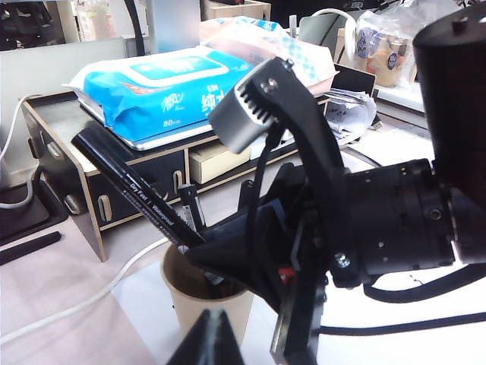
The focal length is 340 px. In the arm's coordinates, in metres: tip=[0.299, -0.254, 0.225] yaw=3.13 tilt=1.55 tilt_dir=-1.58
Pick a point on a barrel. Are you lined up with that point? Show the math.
Barrel: pixel (137, 186)
Spot straight below the gripper: below the picture
Error right in the picture ≈ -0.063 m
Error up in the picture ≈ 0.127 m
Picture right, in the arm's axes = (cos(yaw), sin(yaw)) = (cos(3.13), sin(3.13)) = (-1.000, 0.012)
Picture up, in the arm's axes = (-sin(yaw), cos(yaw)) = (-0.012, -1.000)
Move = error right * picture right + error up * picture up = -0.063 * (-1.000, 0.012) + 0.127 * (-0.012, -1.000) = (0.061, -0.128) m
Goal = tip + move = (0.299, -0.254) + (0.061, -0.128) = (0.360, -0.382) m
Distance to move = sqrt(0.061^2 + (-0.128)^2) = 0.142 m
Lined up (within 0.02 m)? 0.142 >= 0.02, so no
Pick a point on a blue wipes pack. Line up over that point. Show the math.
Blue wipes pack: pixel (162, 83)
Spot straight below the gripper: below the picture
Error right in the picture ≈ -0.084 m
Error up in the picture ≈ 0.300 m
Picture right, in the arm's axes = (cos(yaw), sin(yaw)) = (cos(3.13), sin(3.13)) = (-1.000, 0.012)
Picture up, in the arm's axes = (-sin(yaw), cos(yaw)) = (-0.012, -1.000)
Move = error right * picture right + error up * picture up = -0.084 * (-1.000, 0.012) + 0.300 * (-0.012, -1.000) = (0.080, -0.301) m
Goal = tip + move = (0.299, -0.254) + (0.080, -0.301) = (0.379, -0.555) m
Distance to move = sqrt(0.080^2 + (-0.301)^2) = 0.311 m
Already lined up (within 0.02 m)? 0.311 >= 0.02, so no
